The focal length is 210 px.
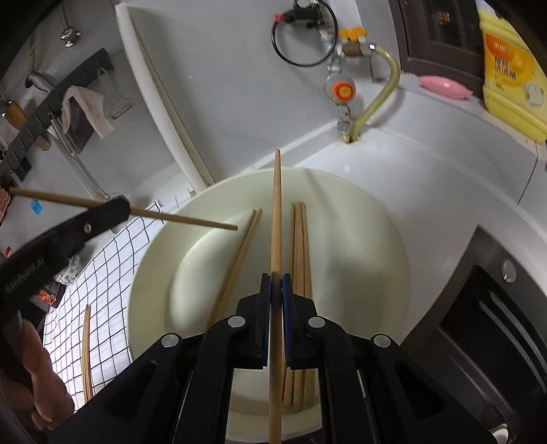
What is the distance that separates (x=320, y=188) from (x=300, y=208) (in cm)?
4.0

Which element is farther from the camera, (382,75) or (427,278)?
(382,75)

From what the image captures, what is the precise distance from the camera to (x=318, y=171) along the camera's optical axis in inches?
9.23

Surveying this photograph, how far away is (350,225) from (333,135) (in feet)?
0.83

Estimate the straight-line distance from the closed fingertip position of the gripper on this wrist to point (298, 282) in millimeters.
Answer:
88

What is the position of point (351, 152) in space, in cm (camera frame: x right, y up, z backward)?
(15.3, 16.1, -37.7)

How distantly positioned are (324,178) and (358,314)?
15.2 cm

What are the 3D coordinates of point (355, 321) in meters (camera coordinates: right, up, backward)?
(0.076, -0.083, -0.175)

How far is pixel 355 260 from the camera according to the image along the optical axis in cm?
21.2

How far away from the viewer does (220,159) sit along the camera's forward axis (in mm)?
312

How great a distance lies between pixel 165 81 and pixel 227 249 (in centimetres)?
24.7

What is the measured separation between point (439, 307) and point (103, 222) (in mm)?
314

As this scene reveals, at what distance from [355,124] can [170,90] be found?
1.060 feet

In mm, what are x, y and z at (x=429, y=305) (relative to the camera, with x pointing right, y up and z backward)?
(173, -81, -177)

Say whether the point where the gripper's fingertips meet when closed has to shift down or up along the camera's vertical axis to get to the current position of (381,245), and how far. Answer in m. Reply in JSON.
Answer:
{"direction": "up", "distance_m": 0.025}

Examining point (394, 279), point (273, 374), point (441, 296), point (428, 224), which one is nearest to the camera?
point (273, 374)

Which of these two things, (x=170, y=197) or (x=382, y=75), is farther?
(x=170, y=197)

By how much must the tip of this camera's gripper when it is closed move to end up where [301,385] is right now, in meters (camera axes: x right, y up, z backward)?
(0.022, -0.096, -0.016)

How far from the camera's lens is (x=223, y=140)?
0.976ft

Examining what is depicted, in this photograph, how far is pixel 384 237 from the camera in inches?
6.98

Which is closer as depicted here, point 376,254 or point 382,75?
point 376,254

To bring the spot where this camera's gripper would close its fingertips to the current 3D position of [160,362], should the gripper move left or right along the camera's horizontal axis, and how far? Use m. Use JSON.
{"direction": "left", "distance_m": 0.039}

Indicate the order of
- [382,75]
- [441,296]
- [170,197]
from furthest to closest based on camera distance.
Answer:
[170,197], [382,75], [441,296]

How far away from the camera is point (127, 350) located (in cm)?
23.2

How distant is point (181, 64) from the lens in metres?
0.19

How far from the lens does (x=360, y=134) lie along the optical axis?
1.262 feet

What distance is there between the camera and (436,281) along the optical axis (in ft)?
0.62
